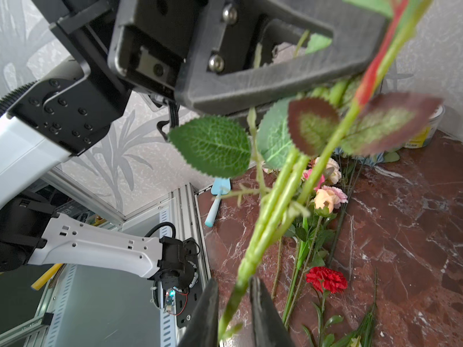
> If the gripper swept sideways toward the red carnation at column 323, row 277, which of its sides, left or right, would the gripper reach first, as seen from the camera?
left
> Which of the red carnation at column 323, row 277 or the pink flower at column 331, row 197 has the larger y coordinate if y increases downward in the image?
the red carnation
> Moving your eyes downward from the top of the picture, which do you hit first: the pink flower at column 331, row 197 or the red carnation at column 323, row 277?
the pink flower
